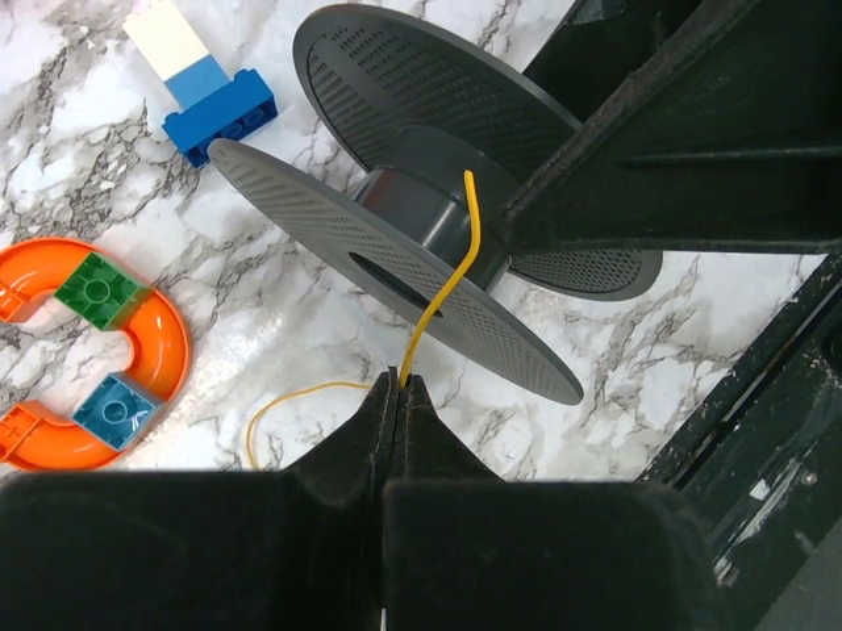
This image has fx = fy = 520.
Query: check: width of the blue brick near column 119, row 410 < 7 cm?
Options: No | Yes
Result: Yes
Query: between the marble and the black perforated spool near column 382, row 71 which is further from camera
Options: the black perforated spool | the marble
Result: the marble
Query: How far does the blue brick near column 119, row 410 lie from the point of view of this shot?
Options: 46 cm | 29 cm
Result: 29 cm
